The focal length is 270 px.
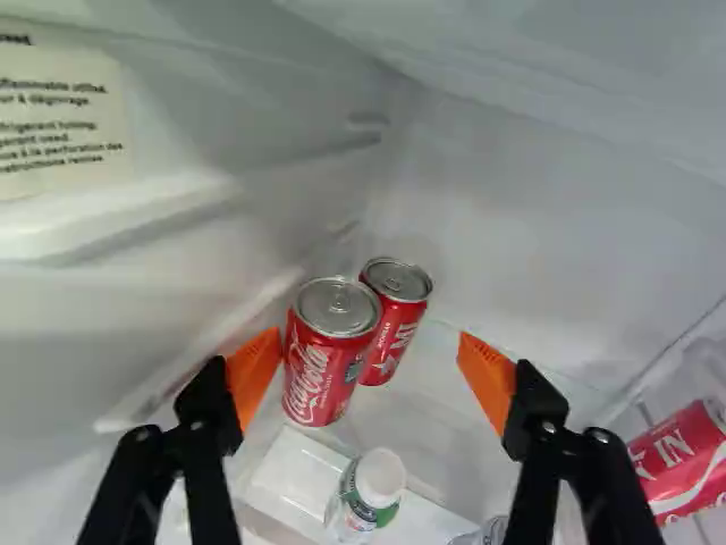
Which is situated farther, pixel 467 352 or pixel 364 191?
pixel 364 191

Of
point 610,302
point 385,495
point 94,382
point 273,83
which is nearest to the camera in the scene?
point 94,382

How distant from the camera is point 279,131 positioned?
0.135m

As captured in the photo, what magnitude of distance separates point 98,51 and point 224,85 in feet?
0.134

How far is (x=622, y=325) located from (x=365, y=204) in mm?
312

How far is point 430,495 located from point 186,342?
13.72 inches

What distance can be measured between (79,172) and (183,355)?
0.094m

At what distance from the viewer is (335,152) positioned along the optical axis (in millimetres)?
197

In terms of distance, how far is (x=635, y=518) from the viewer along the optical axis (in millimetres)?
78

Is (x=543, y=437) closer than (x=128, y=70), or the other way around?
(x=128, y=70)

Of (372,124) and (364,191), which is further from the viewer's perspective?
(364,191)

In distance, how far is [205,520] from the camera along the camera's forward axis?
3.09 inches

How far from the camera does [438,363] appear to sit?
0.398 metres

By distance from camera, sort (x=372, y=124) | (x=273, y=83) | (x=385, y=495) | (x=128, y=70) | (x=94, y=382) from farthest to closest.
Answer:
(x=372, y=124) → (x=385, y=495) → (x=273, y=83) → (x=94, y=382) → (x=128, y=70)

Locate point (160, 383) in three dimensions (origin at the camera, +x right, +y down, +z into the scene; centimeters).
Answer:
(-9.9, 4.6, 12.4)

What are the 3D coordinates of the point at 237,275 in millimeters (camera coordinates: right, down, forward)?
(-76, -5, 150)

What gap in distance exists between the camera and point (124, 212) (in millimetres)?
81

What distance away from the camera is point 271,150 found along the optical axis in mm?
135

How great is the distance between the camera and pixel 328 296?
6.44 inches

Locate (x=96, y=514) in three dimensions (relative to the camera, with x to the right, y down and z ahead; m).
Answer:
(-0.084, 0.070, 0.077)

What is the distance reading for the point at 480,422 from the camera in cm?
41.8

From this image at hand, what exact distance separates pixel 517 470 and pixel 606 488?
0.366m

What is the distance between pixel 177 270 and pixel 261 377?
0.072m
